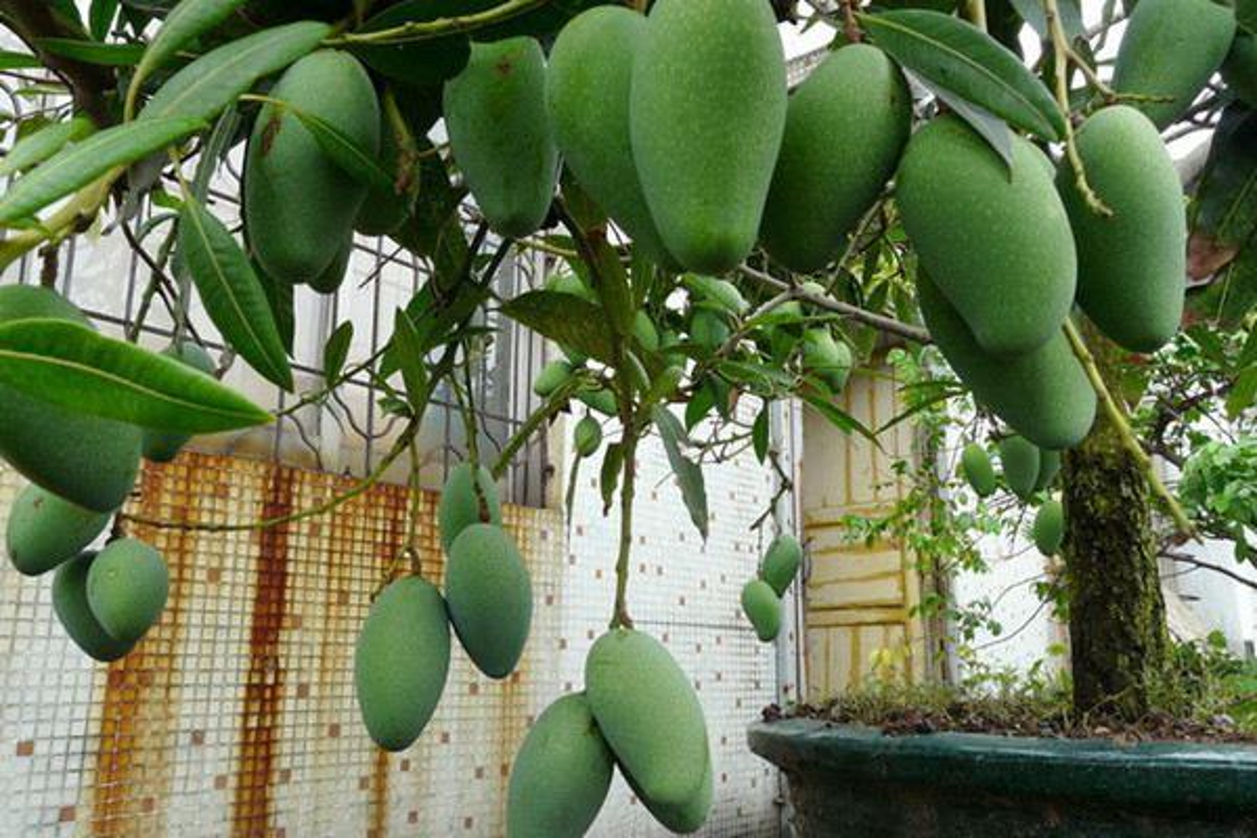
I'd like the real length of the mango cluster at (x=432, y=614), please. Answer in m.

Maybe 0.199m.

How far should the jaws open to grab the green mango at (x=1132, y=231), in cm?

5.7cm

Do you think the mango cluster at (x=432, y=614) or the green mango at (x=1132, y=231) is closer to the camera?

The green mango is in front.

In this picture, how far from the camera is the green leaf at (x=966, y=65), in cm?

That's 78.3cm.

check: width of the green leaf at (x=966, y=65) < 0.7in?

no

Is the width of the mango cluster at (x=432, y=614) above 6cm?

yes

